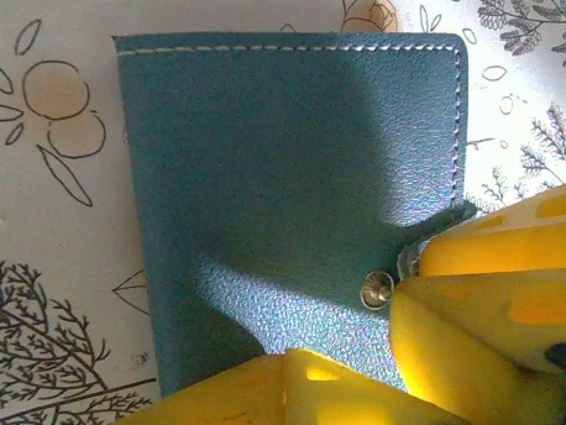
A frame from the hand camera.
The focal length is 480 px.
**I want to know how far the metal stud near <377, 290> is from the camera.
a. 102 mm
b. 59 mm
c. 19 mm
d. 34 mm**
a

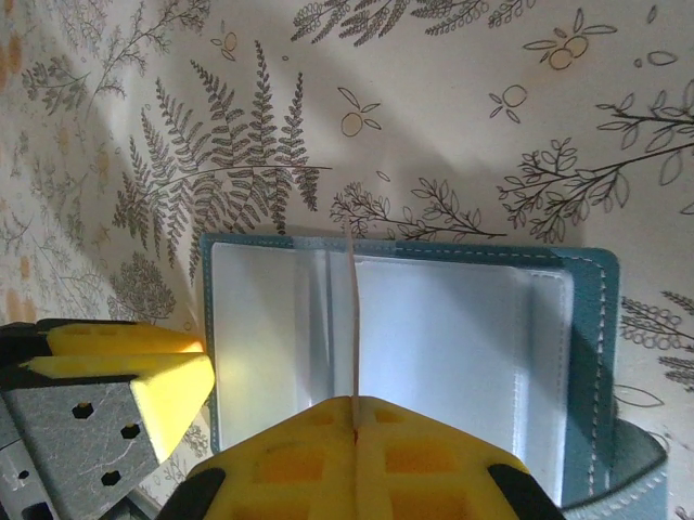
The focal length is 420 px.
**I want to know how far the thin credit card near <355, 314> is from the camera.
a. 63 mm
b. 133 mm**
b

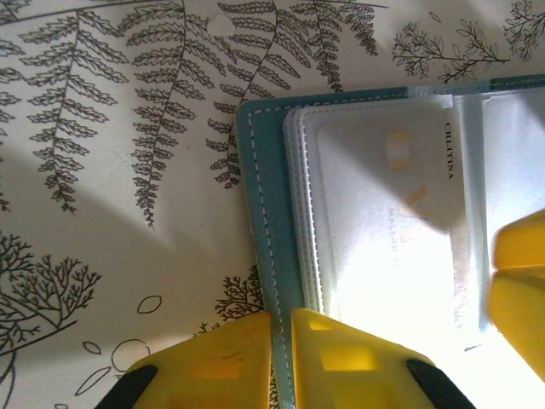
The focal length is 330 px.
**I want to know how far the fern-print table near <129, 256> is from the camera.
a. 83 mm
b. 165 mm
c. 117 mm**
a

